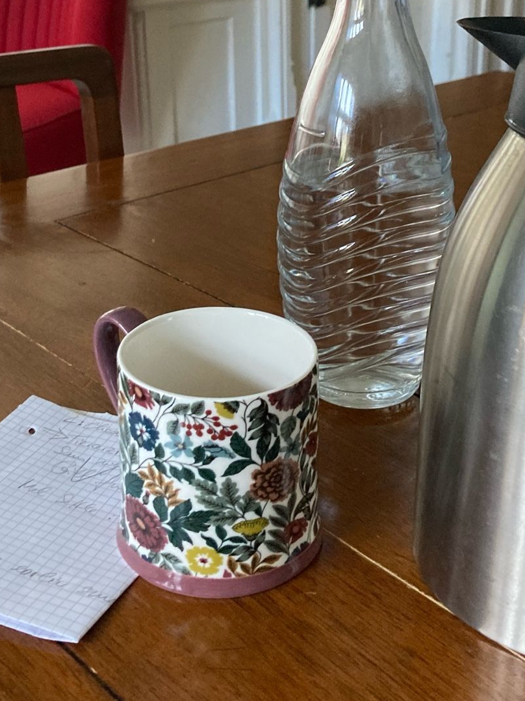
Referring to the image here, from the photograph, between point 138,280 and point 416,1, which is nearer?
point 138,280

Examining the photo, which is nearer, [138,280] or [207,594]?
[207,594]

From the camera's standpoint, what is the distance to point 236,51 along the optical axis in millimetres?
2893

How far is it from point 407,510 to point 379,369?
13 centimetres

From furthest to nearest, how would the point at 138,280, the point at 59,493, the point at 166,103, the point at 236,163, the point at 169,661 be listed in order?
the point at 166,103 > the point at 236,163 > the point at 138,280 > the point at 59,493 > the point at 169,661

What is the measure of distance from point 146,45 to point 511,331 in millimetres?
2458

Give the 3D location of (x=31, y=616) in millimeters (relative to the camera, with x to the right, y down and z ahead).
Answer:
(-102, 116, 462)

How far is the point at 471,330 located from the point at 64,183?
0.71 metres

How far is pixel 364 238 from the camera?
647 mm

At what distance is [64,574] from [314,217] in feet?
0.92

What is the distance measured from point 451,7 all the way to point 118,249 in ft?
9.26

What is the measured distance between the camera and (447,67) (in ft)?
11.2

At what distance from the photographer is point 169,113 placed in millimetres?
2826

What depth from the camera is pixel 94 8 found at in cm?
227

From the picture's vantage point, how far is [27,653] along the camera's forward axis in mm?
449

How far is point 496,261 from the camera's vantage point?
0.40 meters

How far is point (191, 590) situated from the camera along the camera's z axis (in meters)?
0.47

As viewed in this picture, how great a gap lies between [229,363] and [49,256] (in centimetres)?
38

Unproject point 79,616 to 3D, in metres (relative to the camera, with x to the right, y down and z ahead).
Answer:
(-0.08, 0.12, 0.46)

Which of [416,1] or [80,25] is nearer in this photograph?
[80,25]

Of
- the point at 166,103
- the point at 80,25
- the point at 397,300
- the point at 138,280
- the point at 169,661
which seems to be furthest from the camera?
the point at 166,103

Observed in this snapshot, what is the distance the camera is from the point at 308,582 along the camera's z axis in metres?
0.49

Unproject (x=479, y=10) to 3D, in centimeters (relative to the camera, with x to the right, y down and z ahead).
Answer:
(74, -115, 341)
